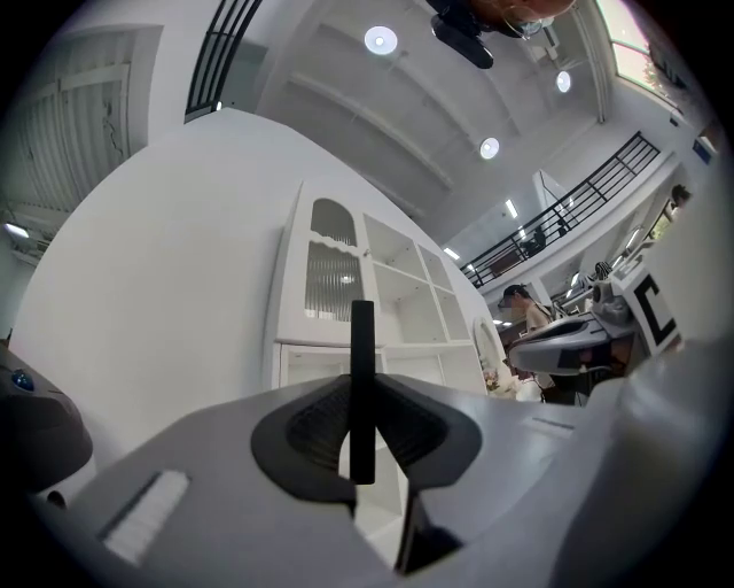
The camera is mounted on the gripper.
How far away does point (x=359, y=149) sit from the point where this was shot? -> 12.0 ft
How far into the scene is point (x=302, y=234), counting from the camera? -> 1.6 ft
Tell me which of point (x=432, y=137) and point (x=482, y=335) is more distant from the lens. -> point (x=432, y=137)
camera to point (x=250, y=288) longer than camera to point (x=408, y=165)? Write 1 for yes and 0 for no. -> 0
